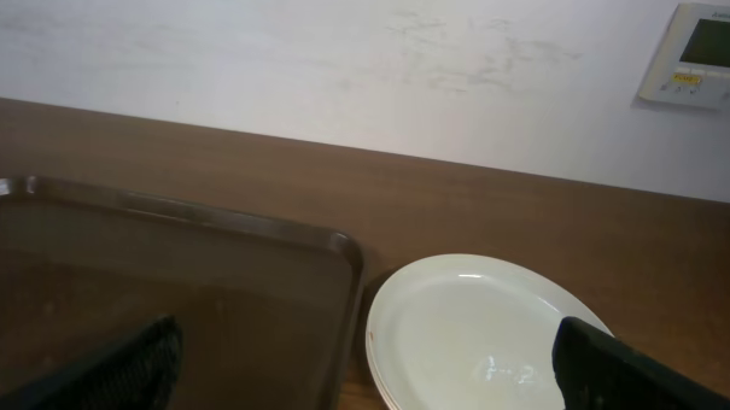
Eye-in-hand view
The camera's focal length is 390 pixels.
Quick check: fingertips to the plate located at (467, 312), along the approach axis, how far?
=> ~185 mm.
What's the lateral misalignment of the plate located at (467, 312) relative to the jaws?
=> Right 84 mm.
